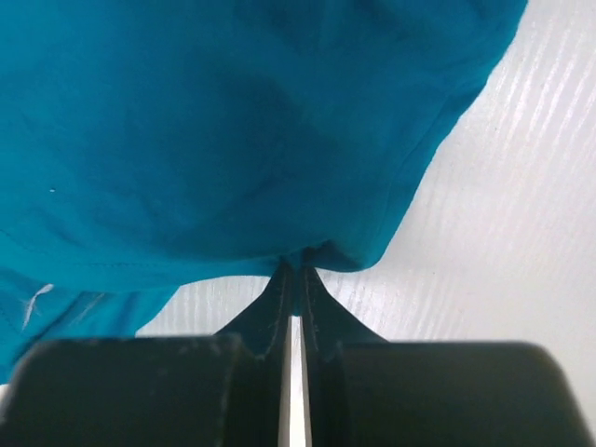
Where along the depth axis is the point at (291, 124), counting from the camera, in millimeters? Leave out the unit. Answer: 118
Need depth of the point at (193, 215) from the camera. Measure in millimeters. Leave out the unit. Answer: 134
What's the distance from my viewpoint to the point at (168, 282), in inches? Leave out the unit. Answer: 5.9
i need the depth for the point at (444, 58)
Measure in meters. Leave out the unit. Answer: 0.105
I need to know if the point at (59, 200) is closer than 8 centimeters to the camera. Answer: no
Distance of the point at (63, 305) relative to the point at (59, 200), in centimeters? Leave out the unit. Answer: 5.2
